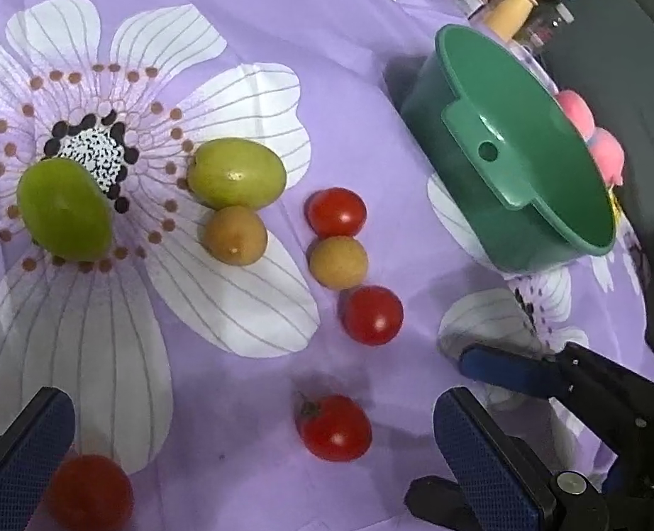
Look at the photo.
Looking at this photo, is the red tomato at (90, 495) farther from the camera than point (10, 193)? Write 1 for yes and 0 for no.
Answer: 0
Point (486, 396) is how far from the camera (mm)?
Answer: ~217 millimeters
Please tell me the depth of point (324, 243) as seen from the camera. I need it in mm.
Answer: ~209 millimeters
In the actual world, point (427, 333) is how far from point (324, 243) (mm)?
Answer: ~76 millimeters
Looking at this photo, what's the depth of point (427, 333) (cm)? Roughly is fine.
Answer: ~23 centimeters
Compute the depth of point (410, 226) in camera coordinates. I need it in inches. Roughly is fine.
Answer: ~10 inches
